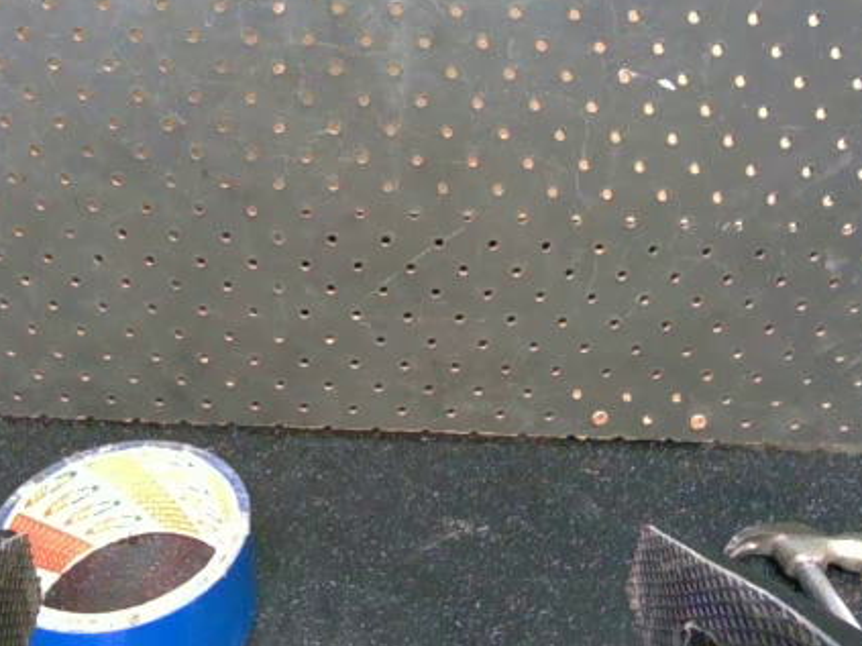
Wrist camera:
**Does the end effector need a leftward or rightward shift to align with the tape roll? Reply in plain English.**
Horizontally, the tape roll is offset from the gripper to the left.

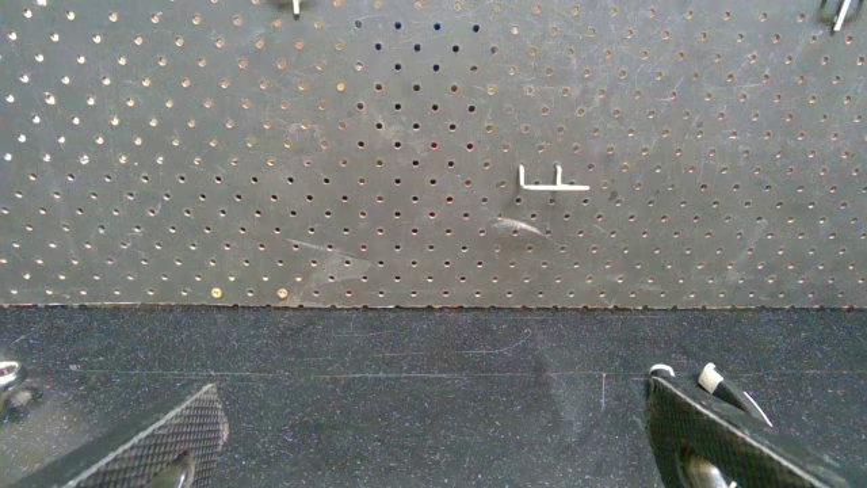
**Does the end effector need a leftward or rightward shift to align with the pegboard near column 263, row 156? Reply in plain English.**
Horizontally, the pegboard is offset from the gripper to the left.

